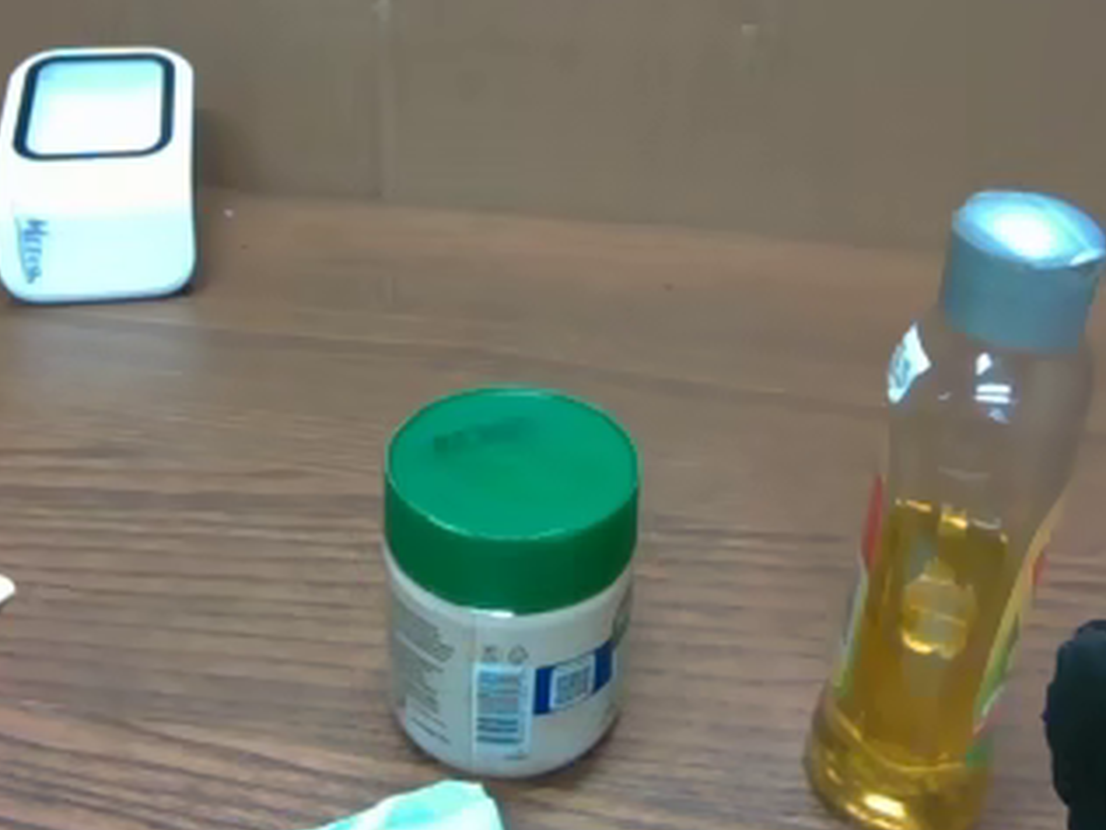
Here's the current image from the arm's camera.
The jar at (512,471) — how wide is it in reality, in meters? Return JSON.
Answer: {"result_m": 0.059}
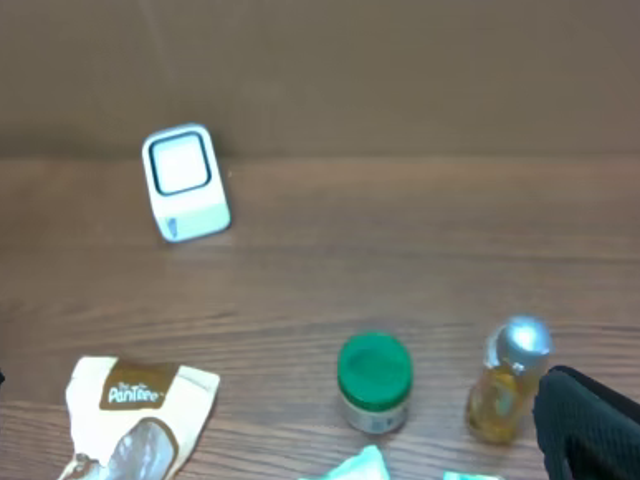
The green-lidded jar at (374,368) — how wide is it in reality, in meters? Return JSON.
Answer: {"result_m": 0.061}
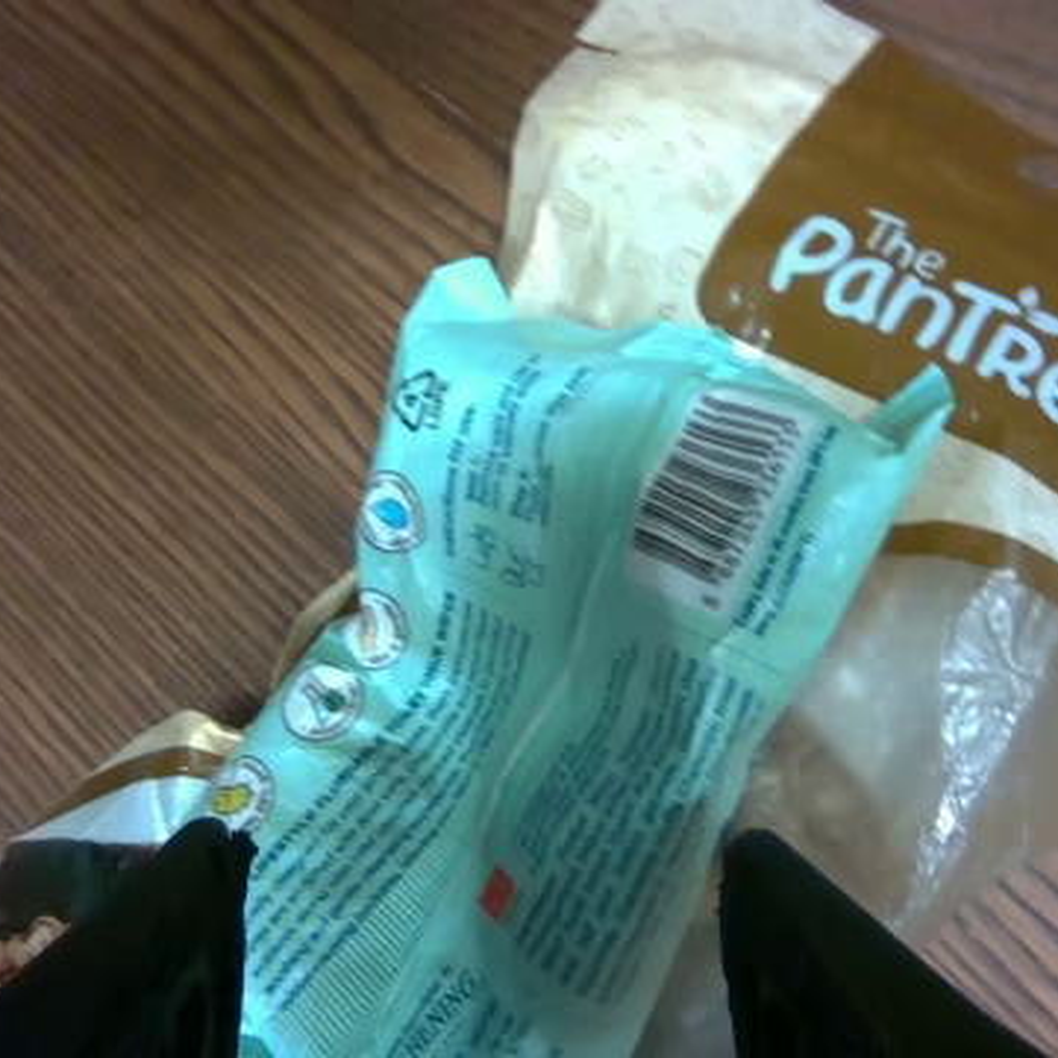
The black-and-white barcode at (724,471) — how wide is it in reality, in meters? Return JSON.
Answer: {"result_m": 0.013}
